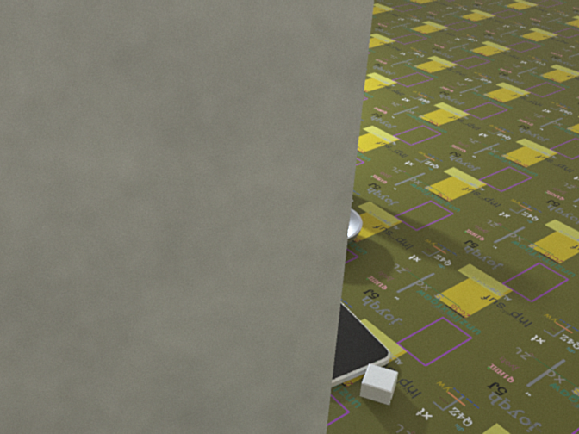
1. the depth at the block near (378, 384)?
about 57.7 cm
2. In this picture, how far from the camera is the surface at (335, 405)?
about 57.7 cm
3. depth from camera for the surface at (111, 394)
about 37.4 cm
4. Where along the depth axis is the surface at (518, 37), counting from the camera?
about 141.7 cm
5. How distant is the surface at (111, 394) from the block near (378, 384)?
about 27.0 cm
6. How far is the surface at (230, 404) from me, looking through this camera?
about 41.4 cm
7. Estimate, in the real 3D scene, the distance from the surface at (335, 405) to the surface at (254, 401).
about 17.3 cm
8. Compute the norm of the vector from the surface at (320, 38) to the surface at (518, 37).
about 123.0 cm
